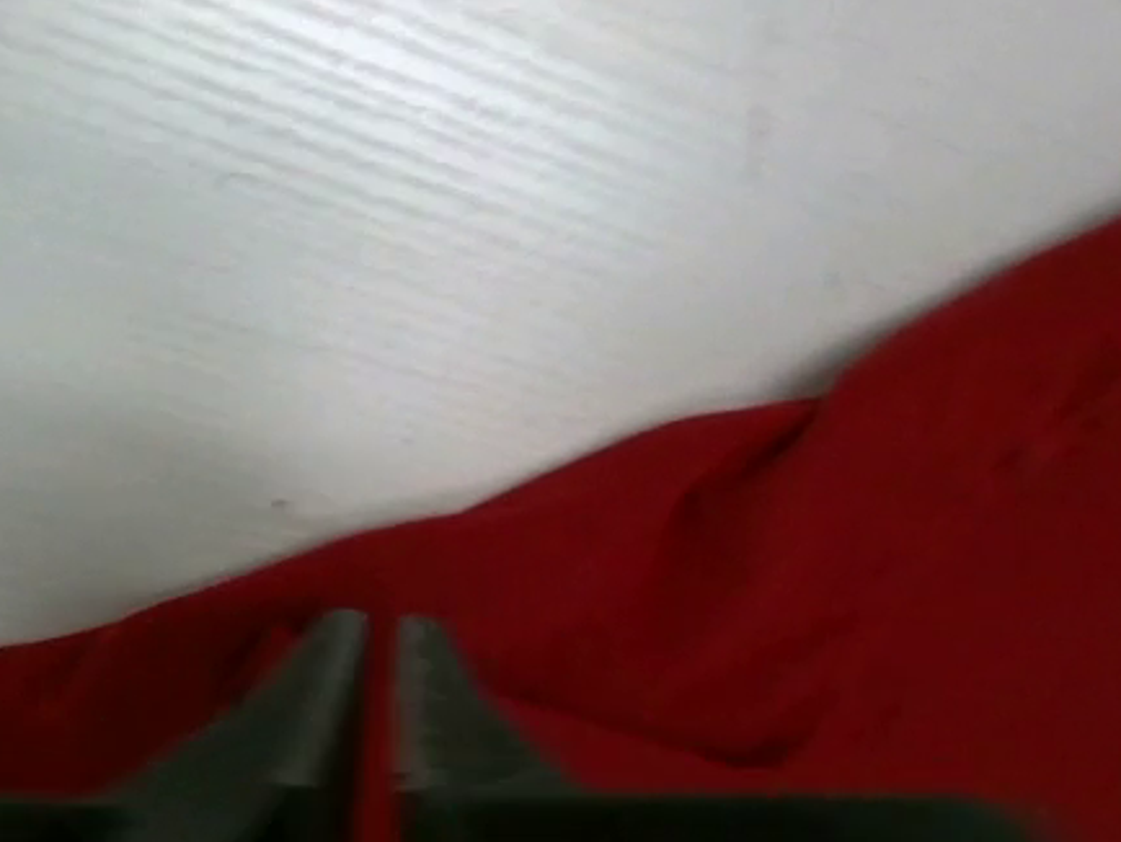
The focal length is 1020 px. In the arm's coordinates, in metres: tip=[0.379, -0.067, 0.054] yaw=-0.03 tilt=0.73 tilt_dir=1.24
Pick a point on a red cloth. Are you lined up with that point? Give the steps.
Red cloth: pixel (967, 572)
Spot straight below the gripper: (335, 575)
Error right in the picture ≈ 0.136 m
Error up in the picture ≈ -0.006 m
Picture right, in the arm's axes = (cos(yaw), sin(yaw)) = (cos(-0.03), sin(-0.03)) = (1.000, -0.030)
Picture up, in the arm's axes = (-sin(yaw), cos(yaw)) = (0.030, 1.000)
Move = error right × picture right + error up × picture up = 0.136 × (1.000, -0.030) + (-0.006) × (0.030, 1.000) = (0.136, -0.010) m
New position = tip + move = (0.379, -0.067) + (0.136, -0.010) = (0.515, -0.077) m
Length of the move = √(0.136² + (-0.010)²) = 0.136 m
Lined up (within 0.02 m)? 0.136 ≥ 0.02, so no
